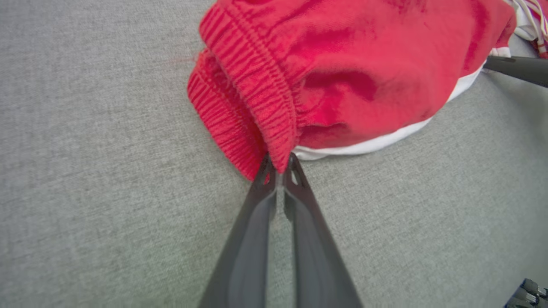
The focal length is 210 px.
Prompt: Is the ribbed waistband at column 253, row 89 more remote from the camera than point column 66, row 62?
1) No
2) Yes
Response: 1) No

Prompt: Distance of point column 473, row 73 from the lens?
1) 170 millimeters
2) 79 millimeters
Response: 1) 170 millimeters

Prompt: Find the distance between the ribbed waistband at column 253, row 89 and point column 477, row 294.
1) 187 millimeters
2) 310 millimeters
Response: 1) 187 millimeters

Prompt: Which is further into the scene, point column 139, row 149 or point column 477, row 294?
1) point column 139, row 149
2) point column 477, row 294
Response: 2) point column 477, row 294

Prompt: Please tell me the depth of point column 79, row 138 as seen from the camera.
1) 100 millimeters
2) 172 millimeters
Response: 1) 100 millimeters

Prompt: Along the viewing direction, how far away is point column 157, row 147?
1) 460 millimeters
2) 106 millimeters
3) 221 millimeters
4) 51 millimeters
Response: 2) 106 millimeters

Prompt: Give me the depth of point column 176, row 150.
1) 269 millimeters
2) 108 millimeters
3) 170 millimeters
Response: 2) 108 millimeters

